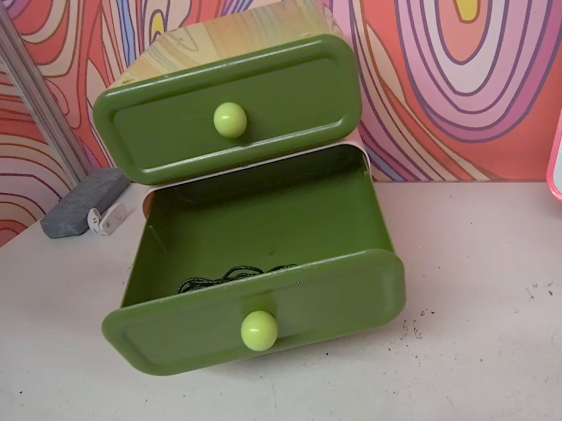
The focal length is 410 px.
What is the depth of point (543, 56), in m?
0.467
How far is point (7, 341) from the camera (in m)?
0.481
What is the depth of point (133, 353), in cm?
28.3
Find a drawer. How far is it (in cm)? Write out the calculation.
Location: (291, 84)
Opposite edges: (106, 146), (358, 79)
Apparent size = √((358 − 106)² + (146 − 79)²) = 261 px
Actual size ≈ 20.4 cm
Distance from the camera = focal length × actual size / apparent size = 410 × 20.4 / 261 = 32.0 cm
